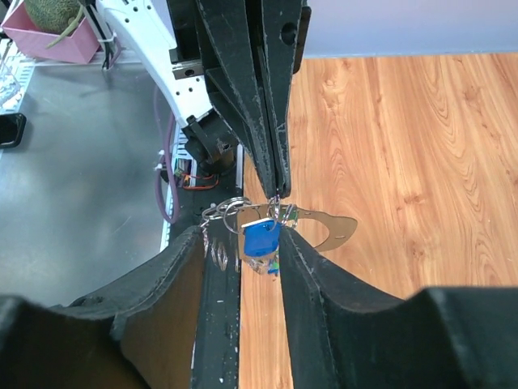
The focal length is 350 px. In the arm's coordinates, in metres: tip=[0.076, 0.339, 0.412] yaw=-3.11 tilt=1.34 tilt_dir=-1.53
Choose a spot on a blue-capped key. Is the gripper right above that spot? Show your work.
Blue-capped key: pixel (261, 231)
Where the gripper would land: (250, 328)
Error right in the image ≈ 0.015 m
Error up in the image ≈ 0.020 m
Image right, in the arm's axes = (cos(yaw), sin(yaw)) = (cos(-3.11), sin(-3.11)) = (-1.000, -0.032)
Image up, in the arm's axes = (-sin(yaw), cos(yaw)) = (0.032, -1.000)
Move = error right · image right + error up · image up = 0.015 · (-1.000, -0.032) + 0.020 · (0.032, -1.000) = (-0.014, -0.020) m
Goal = tip + move = (0.076, 0.339) + (-0.014, -0.020) = (0.062, 0.319) m
Length of the move = √((-0.014)² + (-0.020)²) = 0.024 m
Lined up (within 0.02 m)? 0.024 ≥ 0.02, so no
